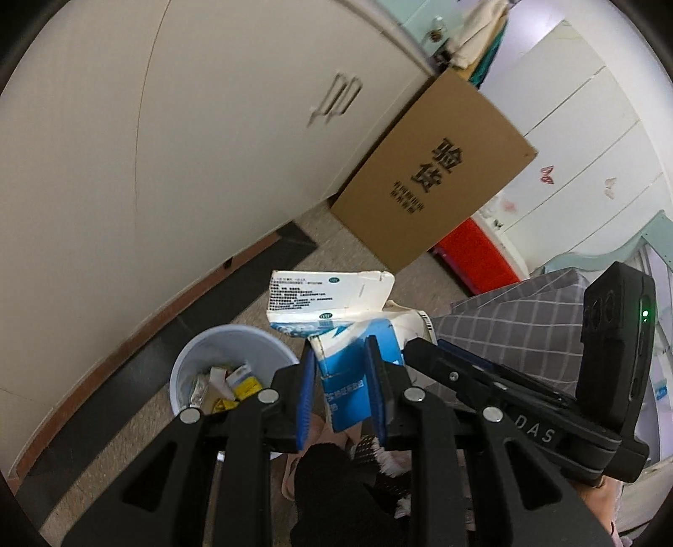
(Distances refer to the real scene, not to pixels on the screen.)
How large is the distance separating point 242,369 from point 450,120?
1.000 meters

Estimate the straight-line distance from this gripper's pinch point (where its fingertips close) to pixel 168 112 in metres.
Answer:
0.286

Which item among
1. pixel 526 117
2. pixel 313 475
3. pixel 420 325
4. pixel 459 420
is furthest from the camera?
pixel 526 117

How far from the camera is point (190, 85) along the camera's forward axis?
179mm

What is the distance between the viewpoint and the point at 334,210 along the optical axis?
1156 millimetres

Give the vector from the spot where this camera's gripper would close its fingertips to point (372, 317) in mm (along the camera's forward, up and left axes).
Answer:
(17, 14, -20)

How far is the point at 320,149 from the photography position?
23.51 inches

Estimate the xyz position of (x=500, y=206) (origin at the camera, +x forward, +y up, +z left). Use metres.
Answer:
(1.366, 0.473, -1.035)

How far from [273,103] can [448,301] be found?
128.0 centimetres

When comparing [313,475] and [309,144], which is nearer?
[313,475]

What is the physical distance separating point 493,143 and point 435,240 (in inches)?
18.41

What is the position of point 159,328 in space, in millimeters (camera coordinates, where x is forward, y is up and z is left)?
(558, -126, 475)

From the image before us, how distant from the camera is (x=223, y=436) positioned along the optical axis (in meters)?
0.061

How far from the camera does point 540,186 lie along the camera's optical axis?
115.3 centimetres

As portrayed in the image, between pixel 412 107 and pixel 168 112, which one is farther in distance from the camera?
pixel 412 107

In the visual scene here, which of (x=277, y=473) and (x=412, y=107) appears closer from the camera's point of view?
(x=277, y=473)

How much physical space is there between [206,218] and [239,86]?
271 millimetres

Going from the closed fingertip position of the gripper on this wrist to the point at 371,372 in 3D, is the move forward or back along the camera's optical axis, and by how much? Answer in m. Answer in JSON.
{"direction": "back", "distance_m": 0.034}

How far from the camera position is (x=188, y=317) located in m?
0.622

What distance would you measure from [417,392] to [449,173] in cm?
94.6

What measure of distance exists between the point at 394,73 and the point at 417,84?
9.88 inches

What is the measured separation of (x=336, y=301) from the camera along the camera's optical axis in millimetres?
147

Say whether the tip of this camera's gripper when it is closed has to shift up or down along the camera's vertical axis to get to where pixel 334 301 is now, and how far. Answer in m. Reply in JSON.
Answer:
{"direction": "up", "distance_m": 0.023}

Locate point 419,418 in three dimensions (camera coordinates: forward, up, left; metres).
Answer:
(0.066, -0.040, -0.024)

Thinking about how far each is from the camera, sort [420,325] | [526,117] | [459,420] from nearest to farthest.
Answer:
[459,420] < [420,325] < [526,117]

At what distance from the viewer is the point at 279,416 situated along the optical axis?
70 millimetres

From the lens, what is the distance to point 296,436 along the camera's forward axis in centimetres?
6.3
